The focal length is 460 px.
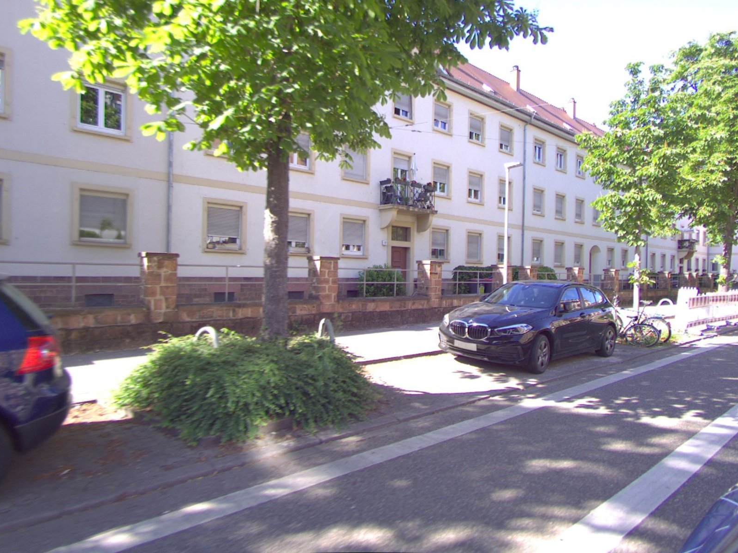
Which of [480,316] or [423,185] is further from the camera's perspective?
[423,185]

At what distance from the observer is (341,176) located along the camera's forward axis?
18051 millimetres

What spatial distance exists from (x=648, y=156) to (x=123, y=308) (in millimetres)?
11995

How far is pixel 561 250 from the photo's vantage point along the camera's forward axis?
1176 inches

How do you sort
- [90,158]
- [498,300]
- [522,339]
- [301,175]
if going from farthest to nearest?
[301,175], [90,158], [498,300], [522,339]

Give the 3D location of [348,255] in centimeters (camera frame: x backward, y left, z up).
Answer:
(-1829, 81, 81)

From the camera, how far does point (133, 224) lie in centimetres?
1325

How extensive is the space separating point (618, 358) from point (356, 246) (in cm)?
1414

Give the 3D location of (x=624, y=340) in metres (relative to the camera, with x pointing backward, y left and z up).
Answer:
(-10.78, -6.00, -1.45)

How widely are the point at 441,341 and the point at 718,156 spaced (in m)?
14.9

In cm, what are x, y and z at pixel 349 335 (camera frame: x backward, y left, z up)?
(-975, 42, -120)

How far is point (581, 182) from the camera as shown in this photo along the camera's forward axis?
3118 centimetres

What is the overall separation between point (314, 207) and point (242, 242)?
3188mm

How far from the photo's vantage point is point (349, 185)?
18315 millimetres

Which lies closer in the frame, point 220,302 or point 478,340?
point 478,340

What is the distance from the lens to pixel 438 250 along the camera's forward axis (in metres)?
22.1

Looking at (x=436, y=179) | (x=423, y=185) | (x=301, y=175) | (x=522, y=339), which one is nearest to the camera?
(x=522, y=339)

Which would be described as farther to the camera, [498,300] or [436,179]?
[436,179]

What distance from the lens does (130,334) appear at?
773 cm

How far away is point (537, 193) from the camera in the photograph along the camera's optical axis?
2784 centimetres

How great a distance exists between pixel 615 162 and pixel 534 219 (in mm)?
16161

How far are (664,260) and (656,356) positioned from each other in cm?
3914

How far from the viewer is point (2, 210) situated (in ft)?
37.3
